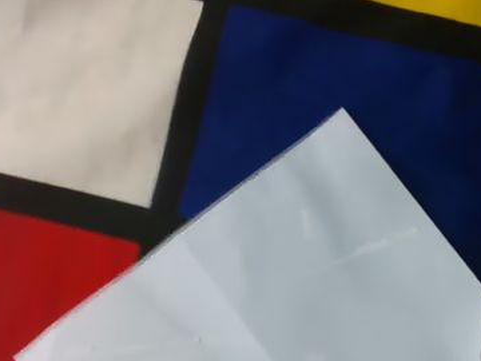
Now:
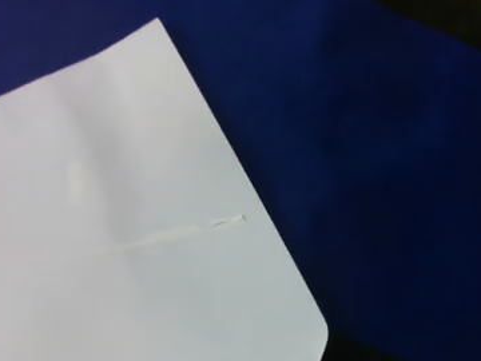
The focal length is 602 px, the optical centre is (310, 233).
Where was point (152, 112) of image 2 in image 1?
[348, 169]
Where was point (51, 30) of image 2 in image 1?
[275, 127]
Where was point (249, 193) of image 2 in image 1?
[419, 212]
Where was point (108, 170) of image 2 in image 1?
[326, 212]
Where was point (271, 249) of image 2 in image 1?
[440, 247]
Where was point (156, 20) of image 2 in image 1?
[342, 109]
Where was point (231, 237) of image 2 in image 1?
[412, 243]
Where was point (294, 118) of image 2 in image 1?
[442, 156]
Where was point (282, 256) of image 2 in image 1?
[448, 251]
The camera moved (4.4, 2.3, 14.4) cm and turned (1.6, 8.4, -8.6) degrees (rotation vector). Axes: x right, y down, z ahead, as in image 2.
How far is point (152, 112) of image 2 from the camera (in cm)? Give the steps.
Same point in image 1: (348, 169)
Lens distortion: small
With the camera's turn undone = (348, 169) rotated by (-1.6, -8.4, 8.6) degrees = (268, 186)
Disparity in x = 268 - 152 = 116 px
Pixels from centre = 268 - 310 = -42 px
Depth = (focal length * move right - pixels from centre * move ahead) / disparity = (602 * 4.4 - (-42) * 14.4) / 116 = (2648.8 - (-604.8)) / 116 = 3253.6 / 116 = 28.0 cm
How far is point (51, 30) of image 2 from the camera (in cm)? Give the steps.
Same point in image 1: (275, 127)
Lens distortion: small
With the camera's turn undone = (275, 127) rotated by (-1.6, -8.4, 8.6) degrees = (201, 132)
Disparity in x = 201 - 51 = 150 px
Pixels from centre = 201 - 310 = -109 px
Depth = (focal length * move right - pixels from centre * move ahead) / disparity = (602 * 4.4 - (-109) * 14.4) / 150 = (2648.8 - (-1569.6)) / 150 = 4218.4 / 150 = 28.1 cm
